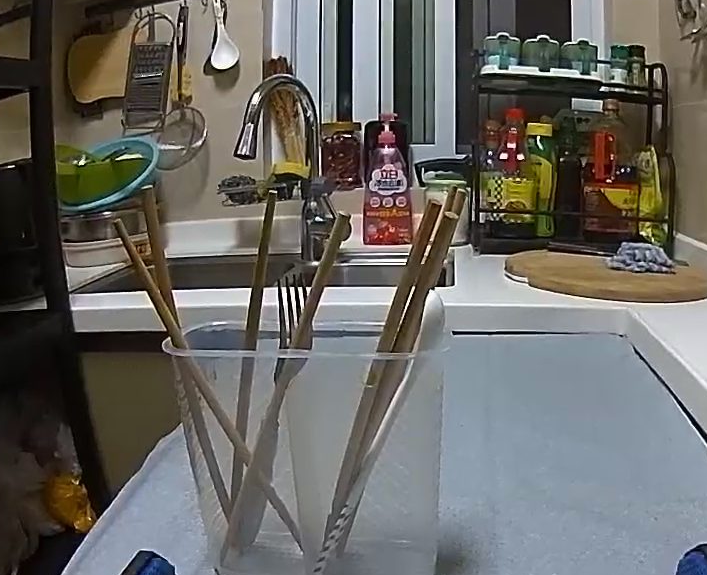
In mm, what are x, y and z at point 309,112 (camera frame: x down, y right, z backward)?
(-351, -92, -1194)

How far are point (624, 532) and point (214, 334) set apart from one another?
0.985 feet

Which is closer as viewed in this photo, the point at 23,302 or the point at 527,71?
the point at 23,302

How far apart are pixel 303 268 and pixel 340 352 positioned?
936 millimetres

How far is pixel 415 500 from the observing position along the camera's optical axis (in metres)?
0.326

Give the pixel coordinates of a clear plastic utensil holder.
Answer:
[325,459]

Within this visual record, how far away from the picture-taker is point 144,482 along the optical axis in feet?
1.571

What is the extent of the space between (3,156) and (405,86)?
93.2 centimetres

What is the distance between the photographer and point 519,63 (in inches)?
44.91

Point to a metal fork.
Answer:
(292, 304)

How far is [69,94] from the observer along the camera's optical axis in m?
1.397

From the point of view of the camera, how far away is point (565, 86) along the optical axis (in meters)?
1.142

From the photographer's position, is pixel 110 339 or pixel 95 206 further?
pixel 95 206

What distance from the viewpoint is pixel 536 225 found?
1.184 m

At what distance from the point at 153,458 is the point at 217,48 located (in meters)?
1.082

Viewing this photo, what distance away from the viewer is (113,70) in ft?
4.498

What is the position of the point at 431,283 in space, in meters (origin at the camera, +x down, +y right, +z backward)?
(-0.002, 0.035, -0.280)

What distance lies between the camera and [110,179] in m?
1.199
